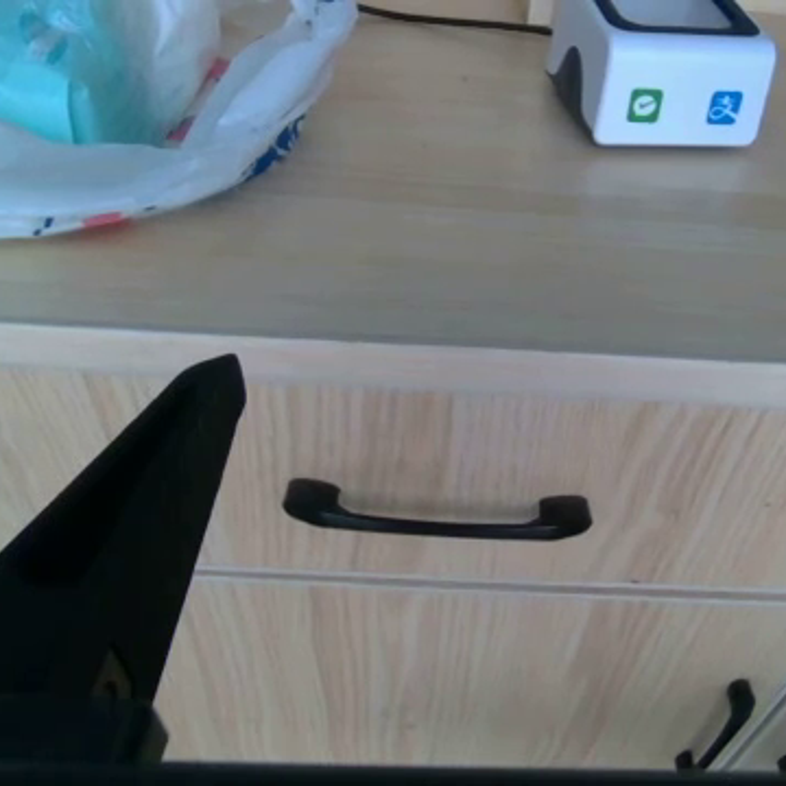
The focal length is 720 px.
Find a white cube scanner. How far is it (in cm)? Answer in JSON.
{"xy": [660, 64], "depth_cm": 35.8}
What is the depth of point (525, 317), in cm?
26.9
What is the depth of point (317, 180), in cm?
33.4
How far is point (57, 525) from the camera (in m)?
0.084
